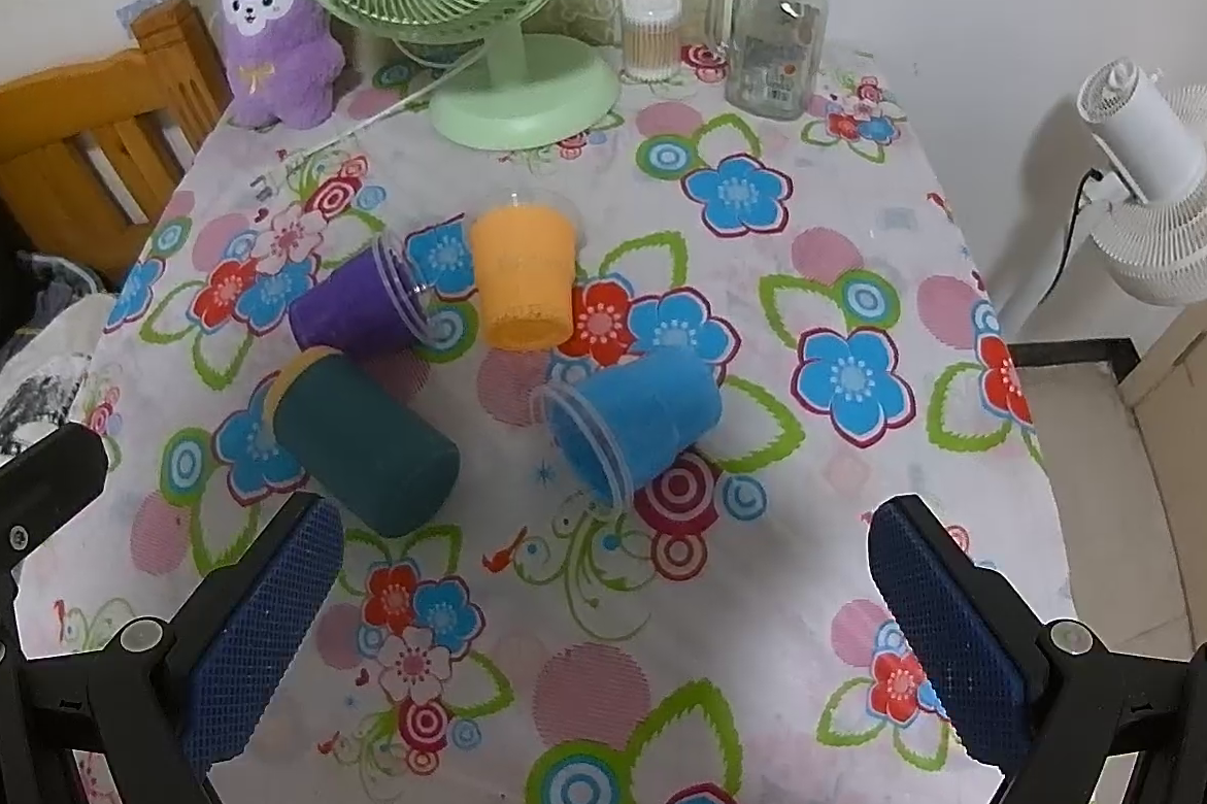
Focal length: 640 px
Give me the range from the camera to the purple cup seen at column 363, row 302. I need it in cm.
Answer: roughly 35.5cm
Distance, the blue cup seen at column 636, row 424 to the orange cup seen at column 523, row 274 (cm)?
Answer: roughly 11.8cm
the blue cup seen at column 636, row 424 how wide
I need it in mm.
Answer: roughly 58mm
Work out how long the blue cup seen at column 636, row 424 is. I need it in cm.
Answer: roughly 9.4cm
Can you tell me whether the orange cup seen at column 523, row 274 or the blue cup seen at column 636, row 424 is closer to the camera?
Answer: the blue cup
